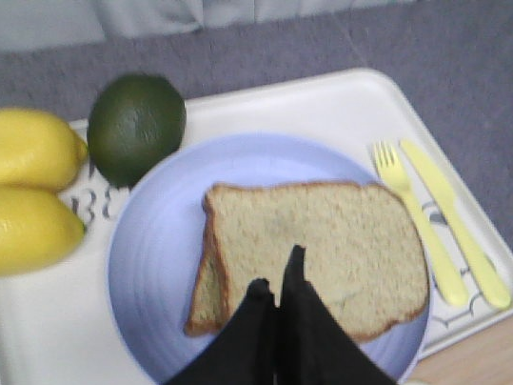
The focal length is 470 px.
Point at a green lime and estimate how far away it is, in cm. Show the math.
Position in the image: (135, 129)
Endpoints: (90, 160), (175, 89)
Span in pixels = √((175 − 90)² + (160 − 89)²) = 111 px
Actual span ≈ 7.7 cm
Depth = focal length × actual span ÷ span in pixels = 470 × 7.7 ÷ 111 = 32.6 cm
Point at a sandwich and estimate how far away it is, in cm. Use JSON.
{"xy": [316, 255], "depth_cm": 29.2}
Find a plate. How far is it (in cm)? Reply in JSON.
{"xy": [157, 258], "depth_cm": 33.4}
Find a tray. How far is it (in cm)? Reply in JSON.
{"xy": [38, 334], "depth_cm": 29.5}
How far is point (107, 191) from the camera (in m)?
0.350
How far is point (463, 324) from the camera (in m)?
0.358
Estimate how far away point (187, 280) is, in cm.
33.1
